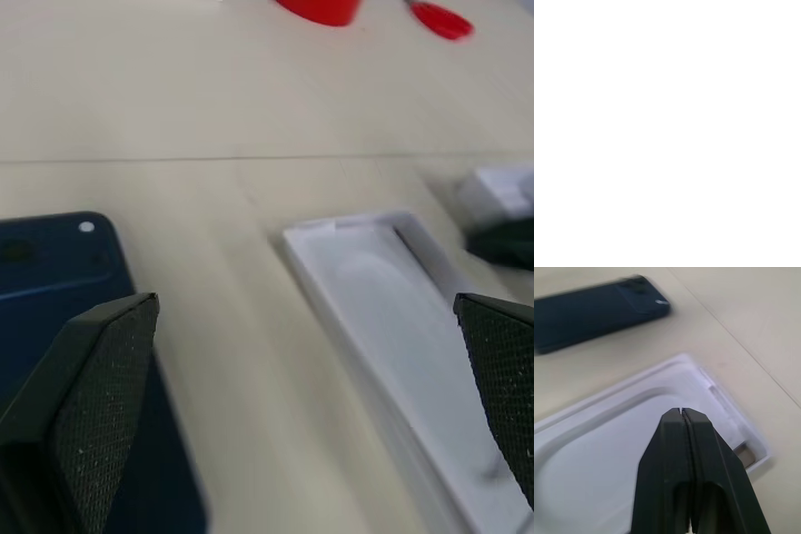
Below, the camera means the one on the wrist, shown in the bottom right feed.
Of point (778, 465) and point (686, 381), the one sitting further away is point (686, 381).
Of point (714, 317) and point (574, 350), the one with the larger depth is point (714, 317).
The Euclidean distance from point (715, 406) to point (598, 404) measures 9.5cm.
